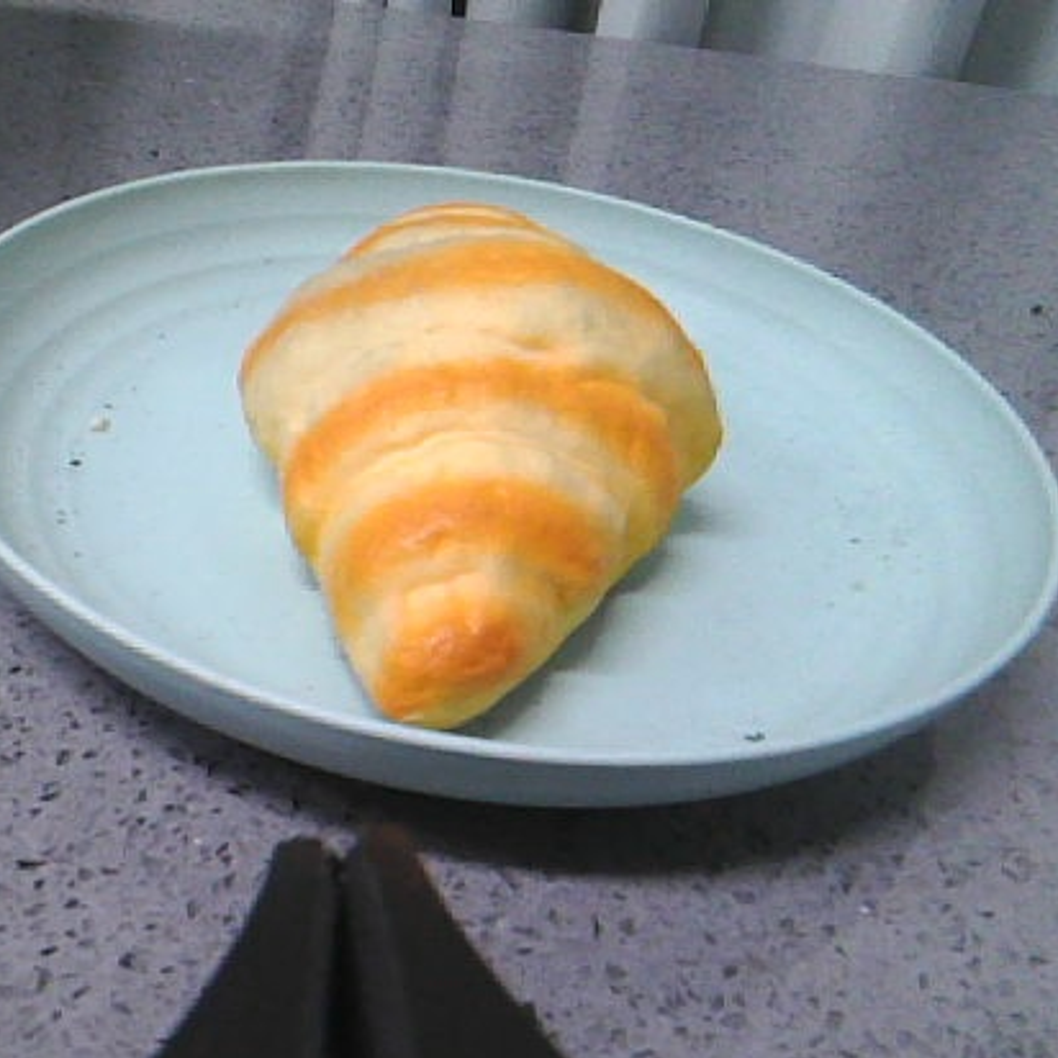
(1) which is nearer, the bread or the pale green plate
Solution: The bread
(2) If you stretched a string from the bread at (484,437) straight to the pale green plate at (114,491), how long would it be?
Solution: 0.076 m
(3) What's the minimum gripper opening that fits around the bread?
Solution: 0.074 m
